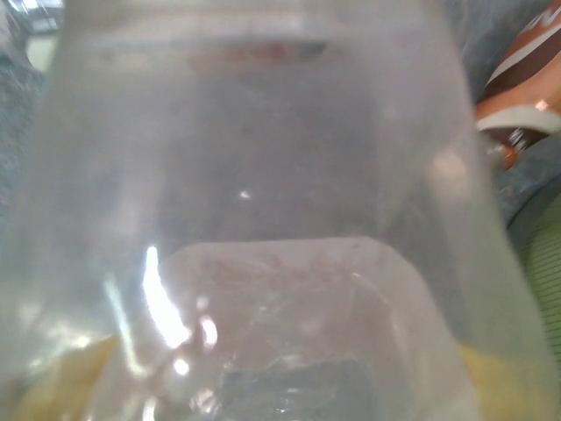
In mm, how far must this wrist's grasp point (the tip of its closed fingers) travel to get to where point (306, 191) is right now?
112

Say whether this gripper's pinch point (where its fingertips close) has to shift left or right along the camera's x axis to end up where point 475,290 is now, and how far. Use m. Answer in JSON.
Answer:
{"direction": "right", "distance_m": 0.110}

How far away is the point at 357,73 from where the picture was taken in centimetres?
20.2

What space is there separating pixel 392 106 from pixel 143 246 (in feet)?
0.532

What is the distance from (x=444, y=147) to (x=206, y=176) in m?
0.142

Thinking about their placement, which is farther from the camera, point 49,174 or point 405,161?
point 405,161

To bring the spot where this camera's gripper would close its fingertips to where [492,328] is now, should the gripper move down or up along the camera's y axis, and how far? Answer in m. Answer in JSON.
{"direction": "down", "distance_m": 0.034}

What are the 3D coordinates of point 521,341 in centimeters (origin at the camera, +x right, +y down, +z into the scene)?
(13.5, 7.6, 19.3)

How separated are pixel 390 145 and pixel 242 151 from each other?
0.090 m

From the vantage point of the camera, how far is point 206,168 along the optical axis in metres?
0.185

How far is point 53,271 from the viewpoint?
17.2 centimetres

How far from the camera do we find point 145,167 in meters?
0.181

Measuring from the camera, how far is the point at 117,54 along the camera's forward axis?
177 mm

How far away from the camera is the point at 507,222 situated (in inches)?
8.32

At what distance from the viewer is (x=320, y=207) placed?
196mm

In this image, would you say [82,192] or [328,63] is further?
[328,63]

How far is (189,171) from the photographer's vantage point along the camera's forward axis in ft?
0.603

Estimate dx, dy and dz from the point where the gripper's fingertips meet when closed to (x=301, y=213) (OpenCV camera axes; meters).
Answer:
(0.009, -0.032, 0.099)

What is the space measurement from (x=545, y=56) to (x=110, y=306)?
24.8cm

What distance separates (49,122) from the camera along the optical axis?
168 mm

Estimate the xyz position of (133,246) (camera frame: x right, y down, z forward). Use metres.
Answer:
(-0.079, 0.020, 0.178)

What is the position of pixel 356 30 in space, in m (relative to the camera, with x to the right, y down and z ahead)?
(0.042, -0.103, 0.198)

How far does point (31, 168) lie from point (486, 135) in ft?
0.741

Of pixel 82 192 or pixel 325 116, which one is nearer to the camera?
pixel 82 192

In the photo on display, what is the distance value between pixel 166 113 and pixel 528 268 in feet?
0.716
